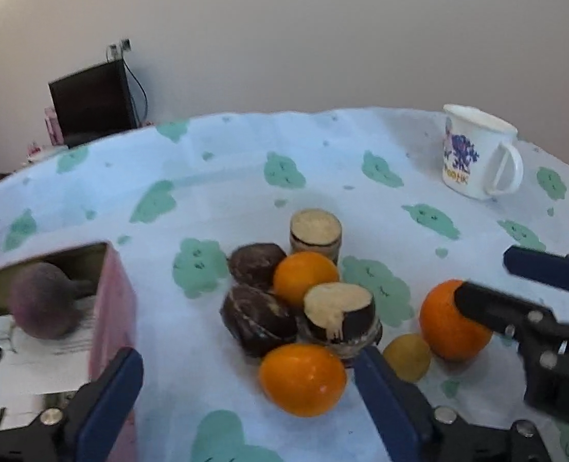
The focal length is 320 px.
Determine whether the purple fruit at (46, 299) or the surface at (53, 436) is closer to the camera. The surface at (53, 436).
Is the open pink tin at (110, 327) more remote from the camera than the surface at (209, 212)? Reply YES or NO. NO.
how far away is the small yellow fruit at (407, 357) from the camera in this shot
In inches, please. About 5.5 in.
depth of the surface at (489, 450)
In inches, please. About 2.1 in.
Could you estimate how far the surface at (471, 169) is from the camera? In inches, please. About 12.5 in.
